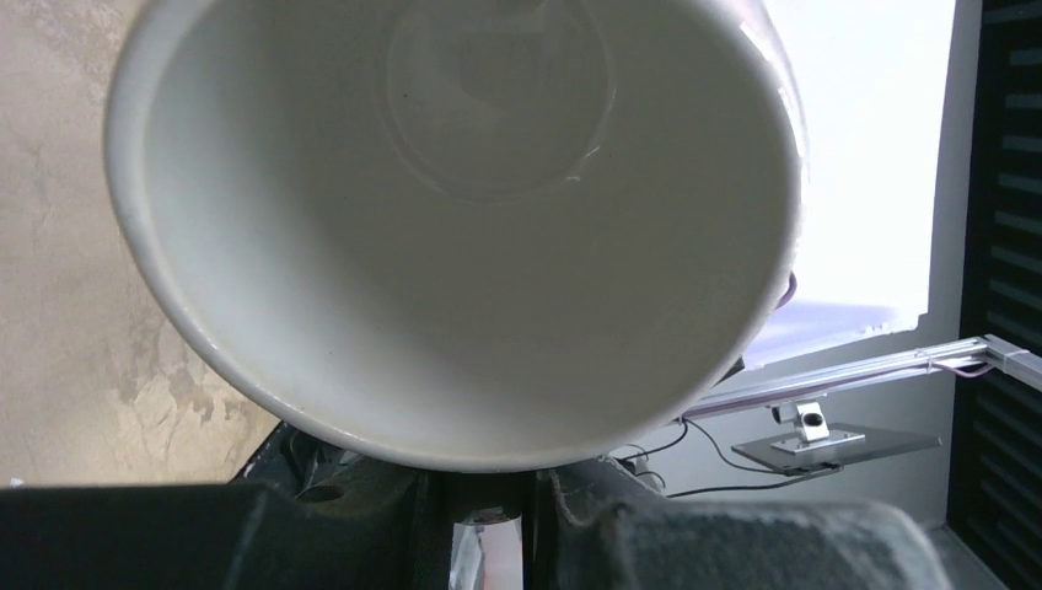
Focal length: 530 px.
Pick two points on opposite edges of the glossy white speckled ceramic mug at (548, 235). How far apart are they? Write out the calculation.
Real size: about 8.8 cm
Endpoints: (125, 235), (793, 235)
Size in pixels = 793 - 125 = 668 px
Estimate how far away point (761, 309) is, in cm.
7.7
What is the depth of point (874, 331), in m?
0.97
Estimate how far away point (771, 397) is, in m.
0.86
